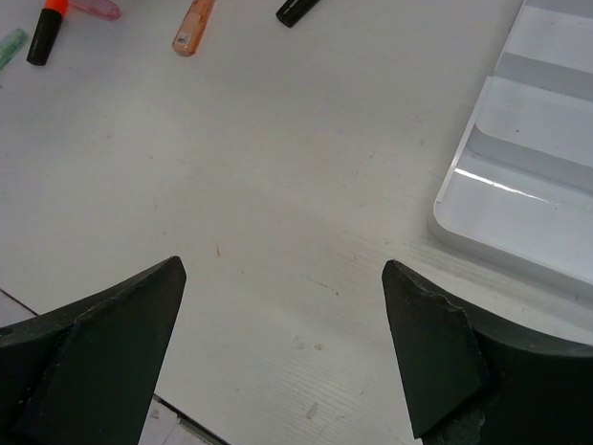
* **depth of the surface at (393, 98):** 363 mm
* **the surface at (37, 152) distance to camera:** 450 mm
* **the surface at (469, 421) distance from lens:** 76 mm
